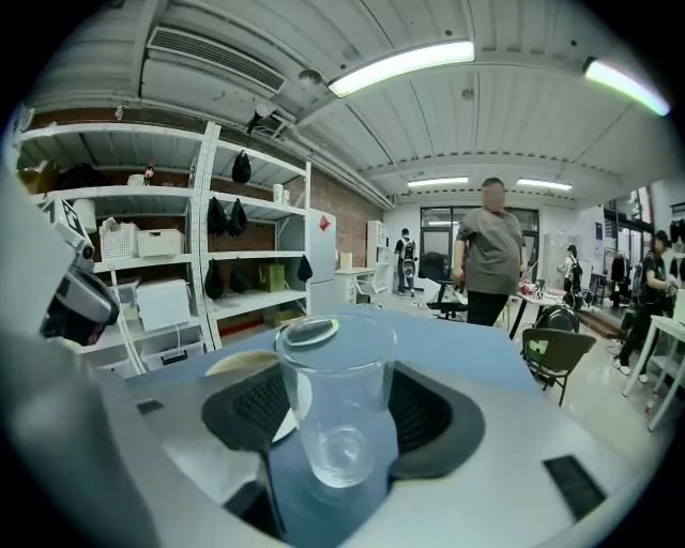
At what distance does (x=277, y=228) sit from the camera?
1888 mm

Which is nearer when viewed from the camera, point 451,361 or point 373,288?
point 451,361

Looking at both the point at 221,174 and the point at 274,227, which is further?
the point at 274,227

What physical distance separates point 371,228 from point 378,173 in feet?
4.21

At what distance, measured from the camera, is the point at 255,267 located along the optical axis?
1.76 meters

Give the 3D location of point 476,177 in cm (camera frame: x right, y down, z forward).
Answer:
(301.5, -228.8, 261.2)

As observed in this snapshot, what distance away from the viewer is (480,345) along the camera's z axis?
12.10 inches

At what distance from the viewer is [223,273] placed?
1.51m

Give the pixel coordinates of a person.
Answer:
(490, 257)

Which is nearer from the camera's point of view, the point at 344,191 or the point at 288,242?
the point at 288,242

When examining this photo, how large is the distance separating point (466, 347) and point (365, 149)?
3148 millimetres

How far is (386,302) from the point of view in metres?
3.29

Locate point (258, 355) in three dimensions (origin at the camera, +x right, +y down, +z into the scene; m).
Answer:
(-0.128, 0.117, 0.218)

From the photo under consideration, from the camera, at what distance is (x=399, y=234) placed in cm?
471.2

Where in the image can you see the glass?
(336, 401)

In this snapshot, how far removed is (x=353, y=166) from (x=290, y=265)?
8.319ft

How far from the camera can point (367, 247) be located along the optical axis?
3.92 meters

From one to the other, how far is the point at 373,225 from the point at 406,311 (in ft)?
7.25

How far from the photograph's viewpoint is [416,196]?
13.800ft
